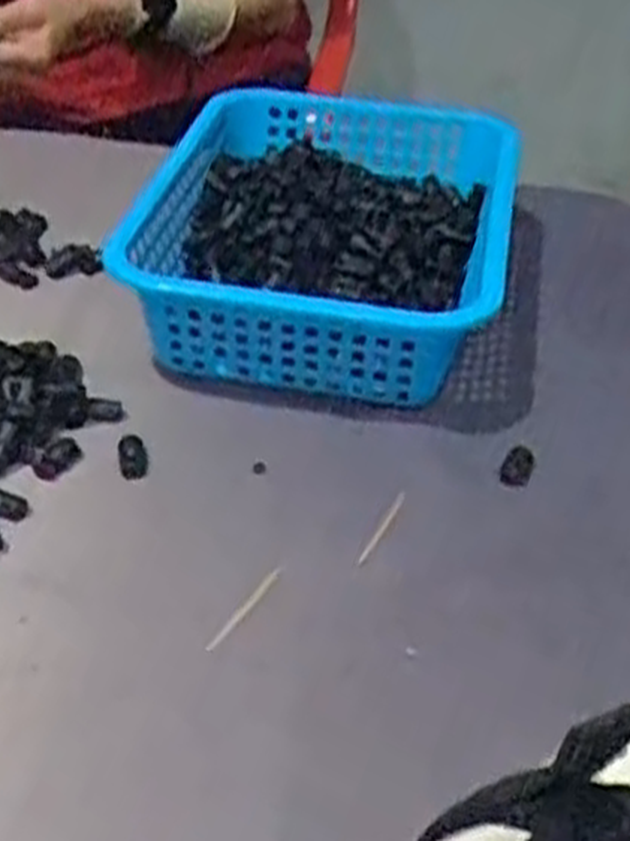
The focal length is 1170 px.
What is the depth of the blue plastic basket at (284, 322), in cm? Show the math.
Opposite edges: (101, 255), (510, 255)
True size ≈ 26.3 cm
Size in the image = 510 - 101 = 409 px
Depth = focal length * true size / size in the image = 1170 * 26.3 / 409 = 75.2 cm
